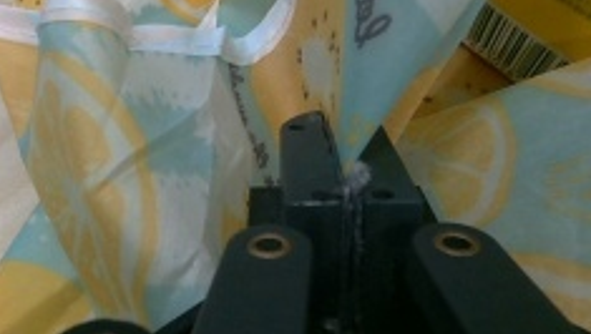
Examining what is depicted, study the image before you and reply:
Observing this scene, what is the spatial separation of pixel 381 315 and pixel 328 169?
0.02 meters

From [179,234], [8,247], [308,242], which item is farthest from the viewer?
[8,247]

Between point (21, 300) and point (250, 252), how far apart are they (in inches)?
3.22

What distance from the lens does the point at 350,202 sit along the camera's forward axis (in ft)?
0.27

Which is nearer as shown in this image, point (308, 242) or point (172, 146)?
point (308, 242)

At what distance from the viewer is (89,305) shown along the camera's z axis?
12.9 cm

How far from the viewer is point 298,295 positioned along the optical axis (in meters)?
0.06

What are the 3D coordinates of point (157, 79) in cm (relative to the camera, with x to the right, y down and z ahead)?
(-3.5, -2.3, 13.8)

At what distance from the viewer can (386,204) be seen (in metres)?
0.08

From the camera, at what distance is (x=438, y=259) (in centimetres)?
6.9

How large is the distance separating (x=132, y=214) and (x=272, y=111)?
4.0 centimetres

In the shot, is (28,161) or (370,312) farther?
(28,161)

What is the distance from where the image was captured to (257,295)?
0.209 ft

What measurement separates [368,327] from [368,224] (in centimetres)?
1.6

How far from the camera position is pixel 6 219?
14.4 centimetres

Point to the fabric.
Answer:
[370, 84]

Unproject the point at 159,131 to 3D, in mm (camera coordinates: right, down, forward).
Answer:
(-32, -8, 128)

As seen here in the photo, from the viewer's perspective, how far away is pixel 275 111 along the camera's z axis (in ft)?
0.42
